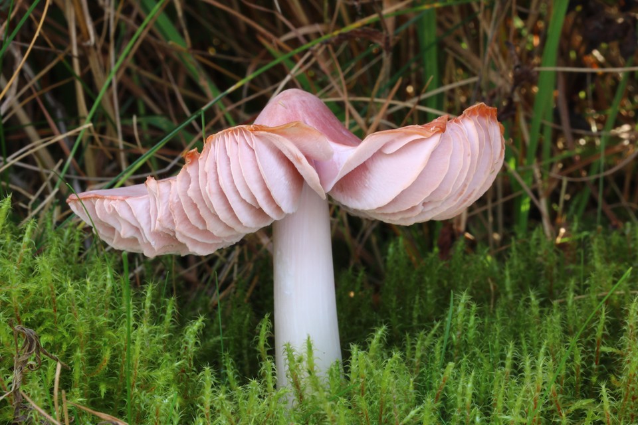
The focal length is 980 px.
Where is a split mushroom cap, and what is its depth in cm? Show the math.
Position in the image: (283, 169)
Opposite edges: (77, 212), (502, 145)
Apparent size = sqrt((502 - 77)^2 + (212 - 145)^2) = 430 px
Actual size ≈ 6.1 cm
Depth = focal length * actual size / apparent size = 980 * 6.1 / 430 = 13.9 cm
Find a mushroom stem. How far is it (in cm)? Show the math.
Position in the image: (304, 285)
Opposite edges: (286, 384), (304, 183)
Apparent size = sqrt((304 - 286)^2 + (384 - 183)^2) = 202 px
Actual size ≈ 3.2 cm
Depth = focal length * actual size / apparent size = 980 * 3.2 / 202 = 15.5 cm
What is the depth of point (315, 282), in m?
0.155
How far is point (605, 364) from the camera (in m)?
0.158
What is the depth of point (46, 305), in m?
0.150
